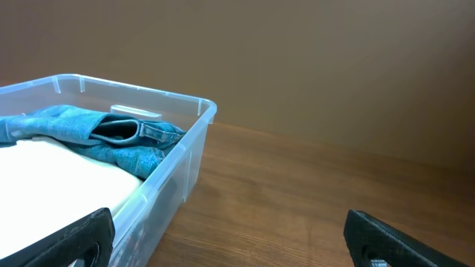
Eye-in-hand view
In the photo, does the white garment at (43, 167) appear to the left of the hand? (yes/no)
Yes.
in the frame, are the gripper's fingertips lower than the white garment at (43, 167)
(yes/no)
Yes.
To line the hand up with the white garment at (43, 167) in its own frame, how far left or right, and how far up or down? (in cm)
17 left / 4 down
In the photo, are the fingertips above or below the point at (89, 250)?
Above.
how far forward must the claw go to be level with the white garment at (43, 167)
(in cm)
10
